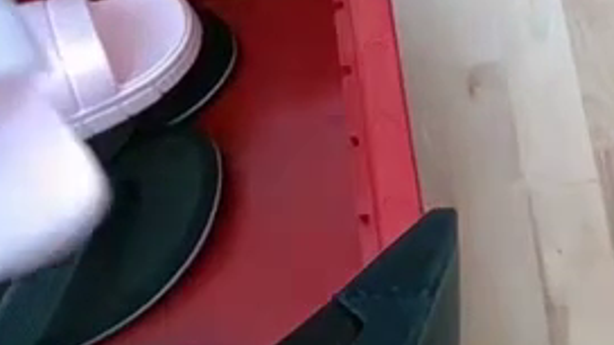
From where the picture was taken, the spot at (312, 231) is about 47.8 cm away.
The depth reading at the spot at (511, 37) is 49.4 cm.
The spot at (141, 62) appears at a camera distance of 47.5 cm.
